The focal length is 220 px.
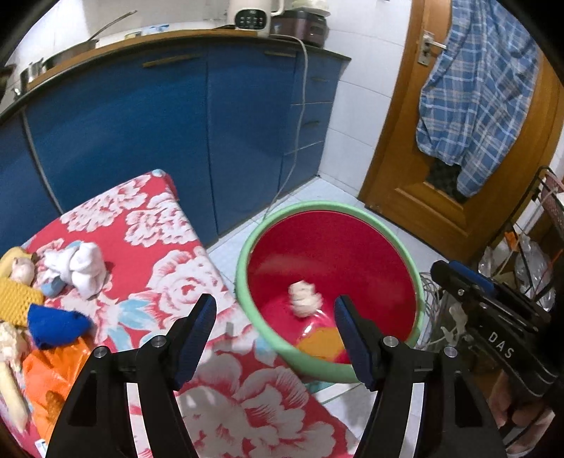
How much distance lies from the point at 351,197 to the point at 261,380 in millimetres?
1245

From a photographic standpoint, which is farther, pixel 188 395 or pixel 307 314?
pixel 307 314

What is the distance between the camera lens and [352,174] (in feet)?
3.891

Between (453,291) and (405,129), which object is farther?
(405,129)

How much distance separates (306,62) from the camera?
1.869 feet

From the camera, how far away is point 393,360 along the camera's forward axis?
61mm

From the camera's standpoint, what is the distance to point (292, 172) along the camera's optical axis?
1.066 m

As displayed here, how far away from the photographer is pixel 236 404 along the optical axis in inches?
5.17

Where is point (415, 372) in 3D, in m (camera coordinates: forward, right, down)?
(0.058, 0.052, 0.049)

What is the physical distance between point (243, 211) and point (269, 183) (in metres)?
0.177

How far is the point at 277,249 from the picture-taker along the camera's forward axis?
1.100 ft

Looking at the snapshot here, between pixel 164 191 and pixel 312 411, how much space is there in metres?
0.327

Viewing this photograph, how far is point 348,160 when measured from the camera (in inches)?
45.11

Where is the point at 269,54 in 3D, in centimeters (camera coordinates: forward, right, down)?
(50.8, -2.5, -60.0)

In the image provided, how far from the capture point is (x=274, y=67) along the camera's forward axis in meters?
0.564

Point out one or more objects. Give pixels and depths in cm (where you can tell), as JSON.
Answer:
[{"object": "red floral cloth", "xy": [169, 254], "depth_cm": 21.8}, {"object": "orange bag", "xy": [46, 380]}, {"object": "blue wad", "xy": [56, 323]}, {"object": "crumpled white paper ball", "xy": [304, 299], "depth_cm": 43.7}, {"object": "green-rimmed bin", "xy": [243, 282], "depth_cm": 21.9}]

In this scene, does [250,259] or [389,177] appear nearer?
[250,259]

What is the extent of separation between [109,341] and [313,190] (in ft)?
4.016
